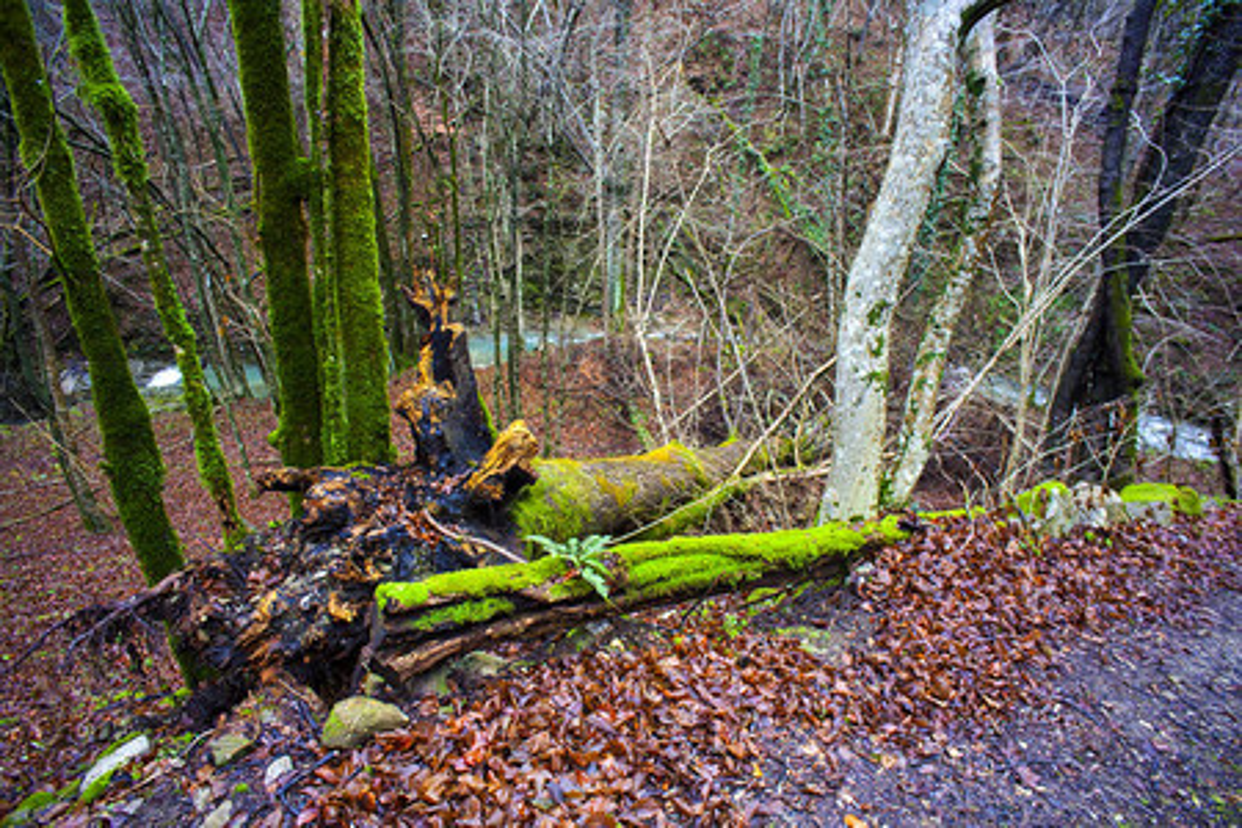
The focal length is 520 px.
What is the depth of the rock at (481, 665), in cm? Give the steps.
Opposite edges: (452, 667), (508, 662)
True size ≈ 36.5 cm
Size in the image = √((508 − 452)² + (667 − 662)²) = 56 px
Depth = focal length × true size ÷ size in the image = 520 × 36.5 ÷ 56 = 338.9 cm
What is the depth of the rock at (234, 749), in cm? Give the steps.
Opposite edges: (209, 757), (254, 739)
True size ≈ 26.9 cm
Size in the image = √((254 − 209)² + (757 − 739)²) = 48 px
Depth = focal length × true size ÷ size in the image = 520 × 26.9 ÷ 48 = 291.4 cm
